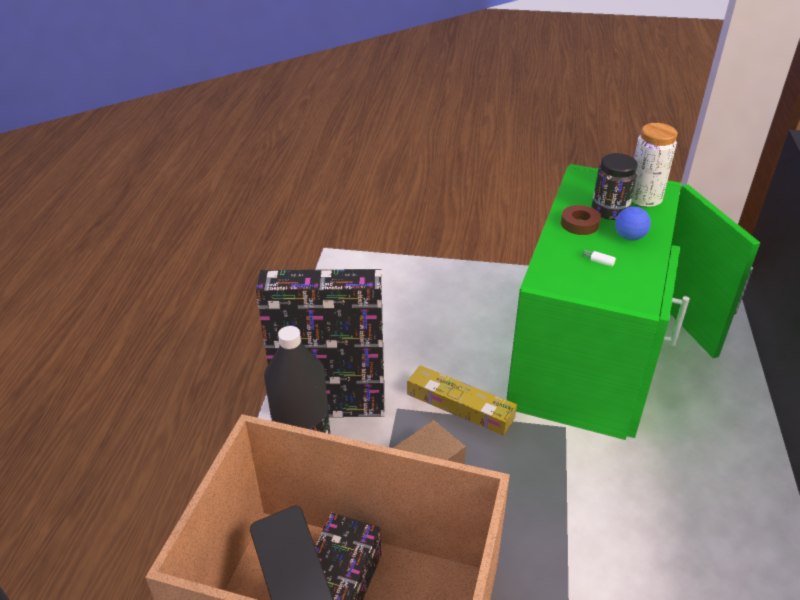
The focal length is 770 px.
Prompt: camera to the spot at column 346, row 356 distance pls
(in feet) No need to be exact.
Response: 4 ft.

Prompt: camera to the box at column 331, row 330 distance pls
Options: 7 ft | 2 ft | 12 ft | 4 ft
Response: 4 ft

Prompt: camera to the spot at column 558, row 406 distance pls
Options: 9 ft | 2 ft | 4 ft | 1 ft
Response: 4 ft

Prompt: camera to the spot at column 246, row 405 distance pls
Options: 16 ft | 34 ft | 8 ft
Response: 8 ft

Prompt: camera to the jar at column 653, row 163 distance pls
Options: 4 ft | 2 ft
Response: 4 ft

